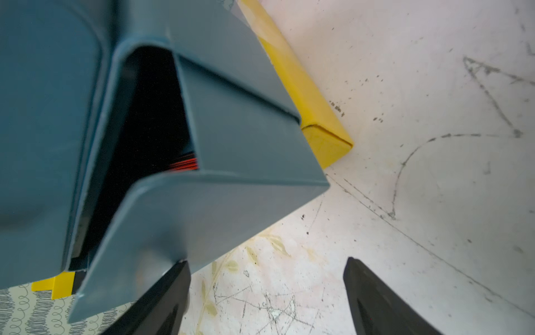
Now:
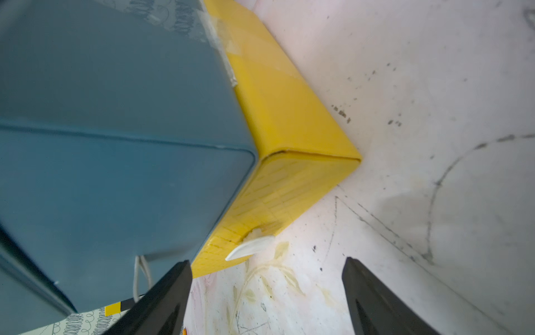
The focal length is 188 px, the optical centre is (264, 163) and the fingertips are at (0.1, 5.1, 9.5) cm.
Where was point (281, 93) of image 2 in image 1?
[301, 83]
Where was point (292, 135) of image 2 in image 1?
[318, 115]
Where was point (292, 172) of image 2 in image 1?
[313, 145]
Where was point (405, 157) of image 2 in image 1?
[383, 145]
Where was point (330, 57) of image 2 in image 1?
[332, 62]
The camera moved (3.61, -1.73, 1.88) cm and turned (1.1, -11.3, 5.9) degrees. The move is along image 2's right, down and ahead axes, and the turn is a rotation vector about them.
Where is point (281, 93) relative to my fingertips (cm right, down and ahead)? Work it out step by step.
Match in image 1: (301, 83)
Lens distortion: small
With the camera's turn undone = (301, 83) rotated by (-1.1, 11.3, -5.9) degrees = (332, 77)
Parallax in x = 332 - 281 = 51 px
Pixels from centre = 332 - 264 = 68 px
Depth = (focal length * move right - pixels from centre * move ahead) / parallax = (188 * 3.61 - 68 * 1.88) / 51 = (678.68 - 127.84) / 51 = 550.84 / 51 = 10.8 cm
Right of the camera: about 1.0 cm
Down from the camera: about -3.8 cm
Offset = (right, down, depth) - fingertips = (1.0, -3.8, 10.8) - (0.1, 5.1, 9.5) = (0.9, -8.9, 1.3) cm
Between the fingers? no
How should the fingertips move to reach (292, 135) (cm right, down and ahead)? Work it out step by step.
Match in image 1: (318, 115)
Lens distortion: small
With the camera's turn undone = (318, 115) rotated by (-1.1, 11.3, -5.9) degrees = (355, 108)
Parallax in x = 355 - 292 = 63 px
Pixels from centre = 355 - 264 = 91 px
Depth = (focal length * move right - pixels from centre * move ahead) / parallax = (188 * 3.61 - 91 * 1.88) / 63 = (678.68 - 171.08) / 63 = 507.6 / 63 = 8.1 cm
Right of the camera = (x - centre x) * depth / focal length = (292 - 264) * 8.1 / 188 = 1.2 cm
Down from the camera = (y - centre y) * depth / focal length = (135 - 163) * 8.1 / 188 = -1.2 cm
Offset = (right, down, depth) - fingertips = (1.2, -1.2, 8.1) - (0.1, 5.1, 9.5) = (1.1, -6.3, -1.4) cm
Between the fingers? no
